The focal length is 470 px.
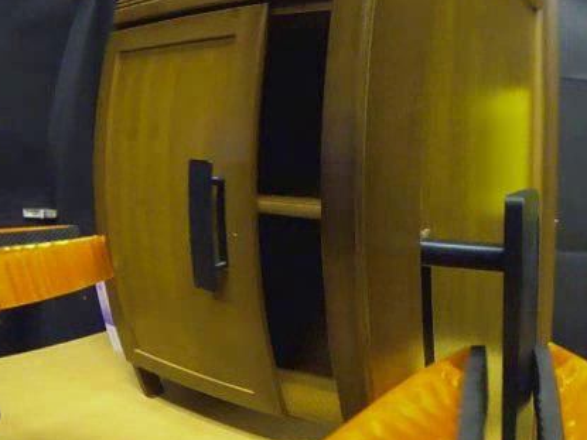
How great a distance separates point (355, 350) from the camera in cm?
13.8

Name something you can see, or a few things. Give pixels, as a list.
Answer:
- door (442, 116)

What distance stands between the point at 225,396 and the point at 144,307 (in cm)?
15.6

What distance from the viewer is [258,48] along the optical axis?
16.89 inches

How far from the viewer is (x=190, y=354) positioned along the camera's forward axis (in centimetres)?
54.9

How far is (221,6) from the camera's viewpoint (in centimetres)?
45.4

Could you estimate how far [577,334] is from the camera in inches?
31.90

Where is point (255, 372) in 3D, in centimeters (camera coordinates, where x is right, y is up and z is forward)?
(-5.9, -19.4, 49.8)

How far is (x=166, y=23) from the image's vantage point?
0.492m

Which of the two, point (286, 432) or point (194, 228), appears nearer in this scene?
point (194, 228)

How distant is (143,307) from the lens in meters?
0.575

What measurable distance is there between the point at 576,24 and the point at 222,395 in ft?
3.162

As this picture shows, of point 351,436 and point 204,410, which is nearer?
point 351,436

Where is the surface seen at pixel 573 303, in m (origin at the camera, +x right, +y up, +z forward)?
(0.556, -0.222, 0.802)

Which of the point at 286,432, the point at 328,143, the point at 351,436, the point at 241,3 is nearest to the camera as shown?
the point at 351,436

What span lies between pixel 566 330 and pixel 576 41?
708mm

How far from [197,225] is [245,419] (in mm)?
346

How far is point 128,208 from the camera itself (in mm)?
551
